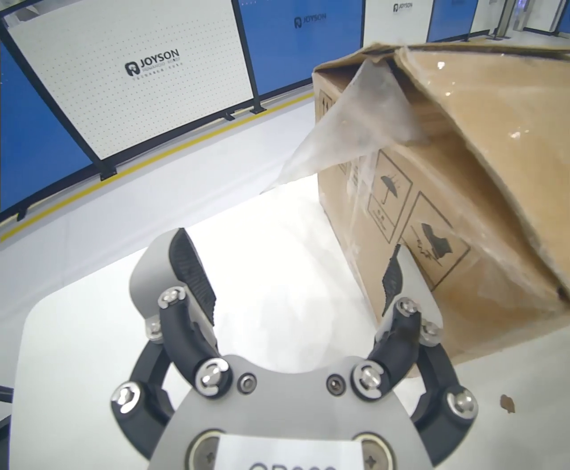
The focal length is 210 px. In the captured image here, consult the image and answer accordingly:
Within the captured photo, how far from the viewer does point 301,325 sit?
0.21 meters

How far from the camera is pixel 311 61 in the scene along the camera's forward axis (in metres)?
2.18

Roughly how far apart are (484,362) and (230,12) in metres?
2.41

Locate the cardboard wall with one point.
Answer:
(467, 215)

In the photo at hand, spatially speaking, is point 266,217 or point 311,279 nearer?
point 311,279

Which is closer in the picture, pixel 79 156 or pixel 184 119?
pixel 79 156

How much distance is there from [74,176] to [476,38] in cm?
629.9

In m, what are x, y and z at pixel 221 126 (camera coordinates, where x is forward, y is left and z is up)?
(2.043, 0.672, 1.063)

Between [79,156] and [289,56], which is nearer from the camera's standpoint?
[79,156]

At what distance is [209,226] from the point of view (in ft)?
1.02

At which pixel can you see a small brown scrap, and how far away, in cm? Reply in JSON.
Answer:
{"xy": [507, 403], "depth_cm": 14.7}

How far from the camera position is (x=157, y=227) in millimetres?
1248

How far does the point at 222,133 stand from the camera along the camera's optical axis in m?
1.94

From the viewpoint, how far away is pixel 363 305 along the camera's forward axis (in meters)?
0.21

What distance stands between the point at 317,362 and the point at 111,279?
0.28 metres

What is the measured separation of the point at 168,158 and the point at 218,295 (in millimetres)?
1945

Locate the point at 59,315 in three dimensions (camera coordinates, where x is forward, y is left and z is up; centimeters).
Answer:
(24.8, 29.3, -10.1)

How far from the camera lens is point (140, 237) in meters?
1.21

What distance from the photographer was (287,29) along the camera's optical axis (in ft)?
6.12
